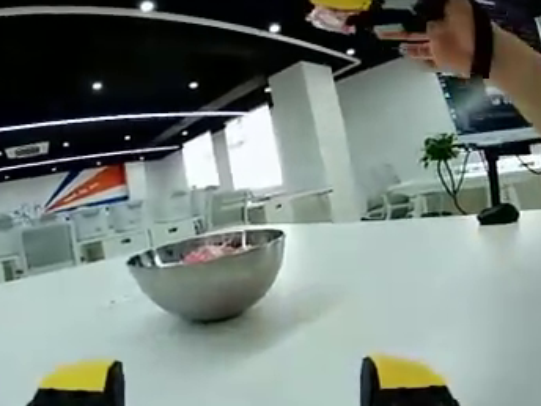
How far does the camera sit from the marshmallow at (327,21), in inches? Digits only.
11.4
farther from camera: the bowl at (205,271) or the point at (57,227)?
point at (57,227)
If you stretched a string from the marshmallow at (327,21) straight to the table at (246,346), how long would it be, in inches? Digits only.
13.0
